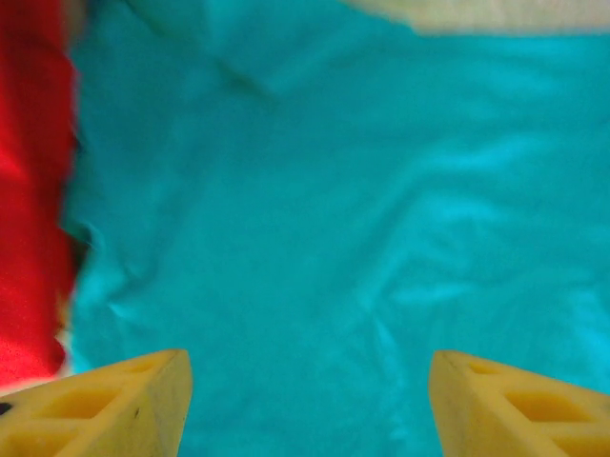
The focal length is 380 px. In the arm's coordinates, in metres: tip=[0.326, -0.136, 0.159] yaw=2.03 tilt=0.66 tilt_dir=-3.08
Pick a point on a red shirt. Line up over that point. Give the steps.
Red shirt: pixel (34, 66)
Spot straight below the gripper: (245, 296)
Offset right in the picture ≈ -0.092 m
Offset up in the picture ≈ 0.094 m
Picture right, in the arm's axes = (cos(yaw), sin(yaw)) = (cos(2.03), sin(2.03)) = (-0.443, 0.896)
Picture up, in the arm's axes = (-sin(yaw), cos(yaw)) = (-0.896, -0.443)
Move = offset right × picture right + offset up × picture up = -0.092 × (-0.443, 0.896) + 0.094 × (-0.896, -0.443) = (-0.043, -0.124) m
Goal = tip + move = (0.326, -0.136) + (-0.043, -0.124) = (0.283, -0.260) m
Length of the move = √((-0.043)² + (-0.124)²) = 0.131 m
Lined up to begin with (within 0.02 m)? 0.131 ≥ 0.02, so no
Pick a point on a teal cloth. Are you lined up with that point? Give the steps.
Teal cloth: pixel (322, 195)
Spot straight below the gripper: (245, 296)
Offset right in the picture ≈ 0.047 m
Offset up in the picture ≈ 0.064 m
Picture right, in the arm's axes = (cos(yaw), sin(yaw)) = (cos(2.03), sin(2.03)) = (-0.443, 0.896)
Picture up, in the arm's axes = (-sin(yaw), cos(yaw)) = (-0.896, -0.443)
Move = offset right × picture right + offset up × picture up = 0.047 × (-0.443, 0.896) + 0.064 × (-0.896, -0.443) = (-0.078, 0.014) m
Goal = tip + move = (0.326, -0.136) + (-0.078, 0.014) = (0.248, -0.122) m
Length of the move = √((-0.078)² + 0.014²) = 0.079 m
Lined up (within 0.02 m)? 0.079 ≥ 0.02, so no
